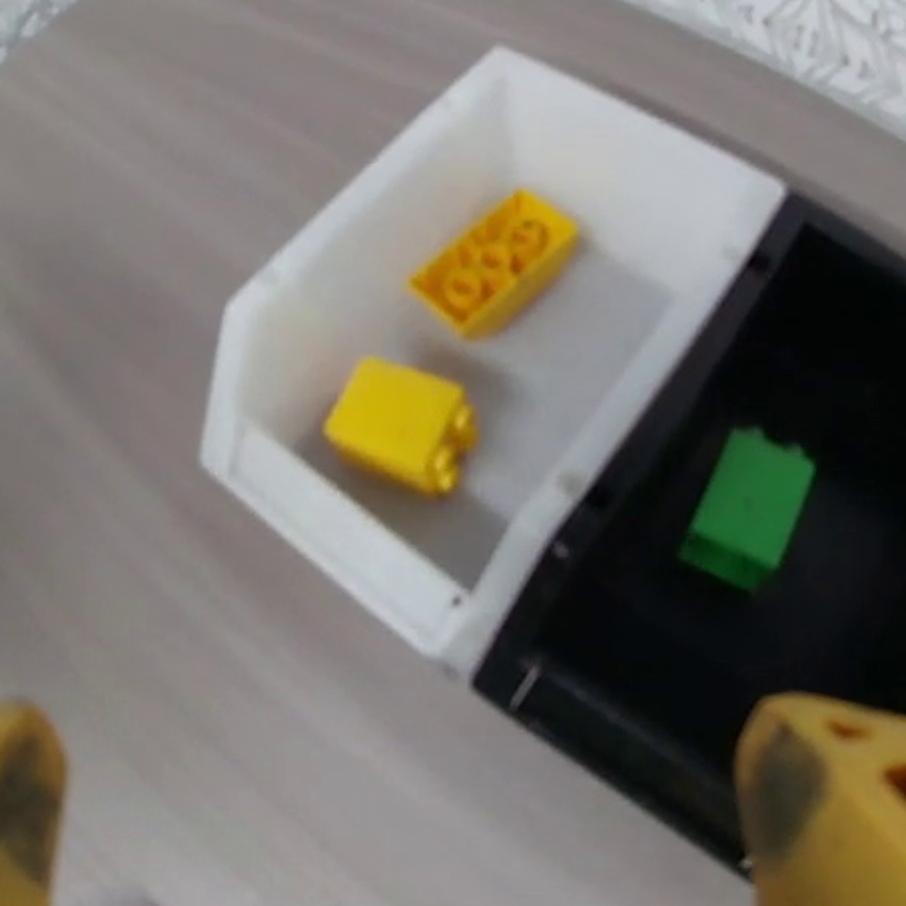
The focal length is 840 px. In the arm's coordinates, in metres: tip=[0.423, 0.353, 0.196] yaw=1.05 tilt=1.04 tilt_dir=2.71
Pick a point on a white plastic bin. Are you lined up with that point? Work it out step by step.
White plastic bin: at (336, 234)
Going straight down, the gripper lands at: (510, 787)
Offset right in the picture ≈ -0.042 m
Offset up in the picture ≈ 0.167 m
Picture right, in the arm's axes = (cos(yaw), sin(yaw)) = (cos(1.05), sin(1.05)) = (0.498, 0.867)
Picture up, in the arm's axes = (-sin(yaw), cos(yaw)) = (-0.867, 0.498)
Move = offset right × picture right + offset up × picture up = -0.042 × (0.498, 0.867) + 0.167 × (-0.867, 0.498) = (-0.166, 0.047) m
New position = tip + move = (0.423, 0.353) + (-0.166, 0.047) = (0.257, 0.400) m
Length of the move = √((-0.166)² + 0.047²) = 0.173 m
Lined up (within 0.02 m)? 0.173 ≥ 0.02, so no
